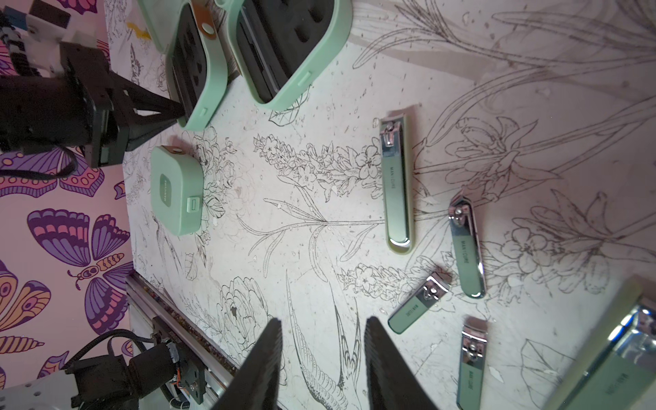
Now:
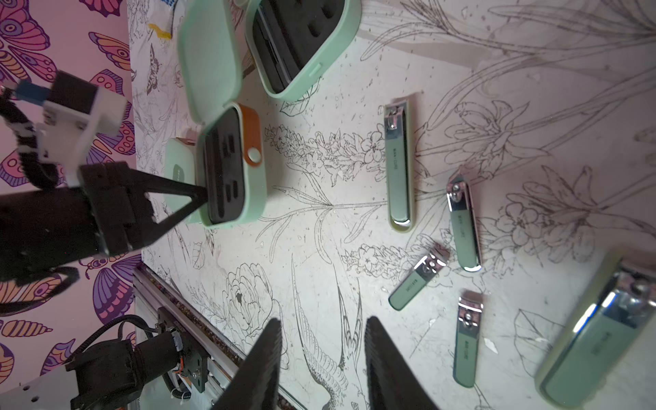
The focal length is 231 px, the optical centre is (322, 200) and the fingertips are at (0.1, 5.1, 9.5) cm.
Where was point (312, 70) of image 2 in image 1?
[301, 78]
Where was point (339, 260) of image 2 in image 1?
[335, 278]
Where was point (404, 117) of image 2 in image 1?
[401, 131]
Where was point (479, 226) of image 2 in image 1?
[483, 251]
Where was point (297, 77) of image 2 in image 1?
[286, 86]
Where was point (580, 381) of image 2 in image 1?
out of view
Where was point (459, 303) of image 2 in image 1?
[462, 330]
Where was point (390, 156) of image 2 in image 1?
[386, 174]
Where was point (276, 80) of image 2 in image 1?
[263, 87]
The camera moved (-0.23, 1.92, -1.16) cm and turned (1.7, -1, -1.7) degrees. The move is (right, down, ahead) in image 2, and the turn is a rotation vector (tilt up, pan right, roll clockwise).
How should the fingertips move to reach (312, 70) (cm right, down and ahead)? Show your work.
In image 1: (301, 78)
Lens distortion: small
Corrected for the turn = (301, 78) rotated by (-1.7, 1, 1.7) degrees = (309, 86)
Shift in y = 86 - 70 = 16 px
Pixels from centre = 86 - 200 = -114 px
Depth = (focal length * move down - pixels from centre * move ahead) / shift = (231 * 1.92 - (-114) * (-1.16)) / 16 = (443.52 - 132.24) / 16 = 311.28 / 16 = 19.5 cm
Right of the camera: about -0.9 cm
Down from the camera: about -10.3 cm
Offset = (right, down, depth) - fingertips = (-0.9, -10.3, 19.5) - (0.1, 5.1, 9.5) = (-1.0, -15.4, 10.0) cm
Between the fingers? no
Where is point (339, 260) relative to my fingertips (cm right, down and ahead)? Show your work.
In image 1: (335, 278)
Lens distortion: small
Corrected for the turn = (335, 278) rotated by (-1.7, 1, 1.7) degrees = (337, 286)
Shift in y = 286 - 260 = 26 px
Pixels from centre = 286 - 200 = 86 px
Depth = (focal length * move down - pixels from centre * move ahead) / shift = (231 * 1.92 - 86 * (-1.16)) / 26 = (443.52 - (-99.76)) / 26 = 543.28 / 26 = 20.9 cm
Right of the camera: about 1.5 cm
Down from the camera: about 5.1 cm
Offset = (right, down, depth) - fingertips = (1.5, 5.1, 20.9) - (0.1, 5.1, 9.5) = (1.4, 0.0, 11.4) cm
Between the fingers? no
